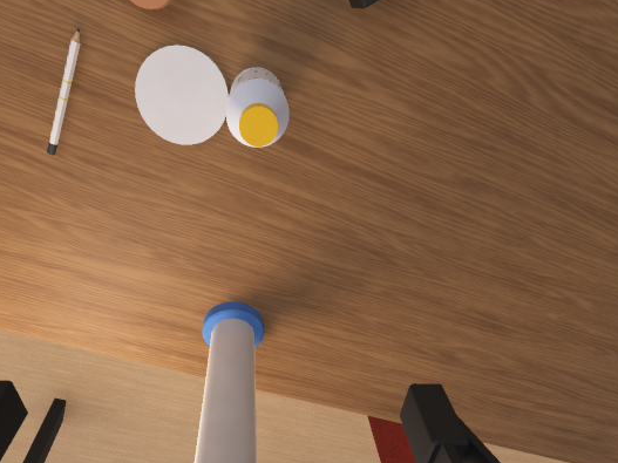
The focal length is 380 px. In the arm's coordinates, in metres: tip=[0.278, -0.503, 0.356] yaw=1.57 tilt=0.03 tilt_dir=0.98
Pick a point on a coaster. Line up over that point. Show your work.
Coaster: pixel (182, 94)
Going straight down, the gripper lands at: (239, 116)
Error right in the picture ≈ -0.060 m
Error up in the picture ≈ -0.001 m
Picture right, in the arm's axes = (cos(yaw), sin(yaw)) = (cos(1.57), sin(1.57)) = (0.001, 1.000)
Picture up, in the arm's axes = (-sin(yaw), cos(yaw)) = (-1.000, 0.001)
Move = error right · picture right + error up · picture up = -0.060 · (0.001, 1.000) + (-0.001) · (-1.000, 0.001) = (0.001, -0.060) m
Target = tip + move = (0.278, -0.503) + (0.001, -0.060) = (0.279, -0.563) m
Length of the move = √(0.001² + (-0.060)²) = 0.060 m
Lined up before moving (within 0.02 m)? 0.060 ≥ 0.02, so no
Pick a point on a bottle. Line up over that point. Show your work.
Bottle: pixel (257, 109)
Going straight down, the gripper lands at: (239, 116)
Error right in the picture ≈ 0.015 m
Error up in the picture ≈ 0.009 m
Picture right, in the arm's axes = (cos(yaw), sin(yaw)) = (cos(1.57), sin(1.57)) = (0.001, 1.000)
Picture up, in the arm's axes = (-sin(yaw), cos(yaw)) = (-1.000, 0.001)
Move = error right · picture right + error up · picture up = 0.015 · (0.001, 1.000) + 0.009 · (-1.000, 0.001) = (-0.009, 0.015) m
Target = tip + move = (0.278, -0.503) + (-0.009, 0.015) = (0.269, -0.488) m
Length of the move = √((-0.009)² + 0.015²) = 0.017 m
Lined up before moving (within 0.02 m)? 0.017 < 0.02, so yes
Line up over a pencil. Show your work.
Pencil: pixel (63, 93)
Going straight down, the gripper lands at: (239, 116)
Error right in the picture ≈ -0.177 m
Error up in the picture ≈ 0.000 m
Picture right, in the arm's axes = (cos(yaw), sin(yaw)) = (cos(1.57), sin(1.57)) = (0.001, 1.000)
Picture up, in the arm's axes = (-sin(yaw), cos(yaw)) = (-1.000, 0.001)
Move = error right · picture right + error up · picture up = -0.177 · (0.001, 1.000) + 0.000 · (-1.000, 0.001) = (0.000, -0.177) m
Target = tip + move = (0.278, -0.503) + (0.000, -0.177) = (0.278, -0.680) m
Length of the move = √(0.000² + (-0.177)²) = 0.177 m
Lined up before moving (within 0.02 m)? 0.177 ≥ 0.02, so no
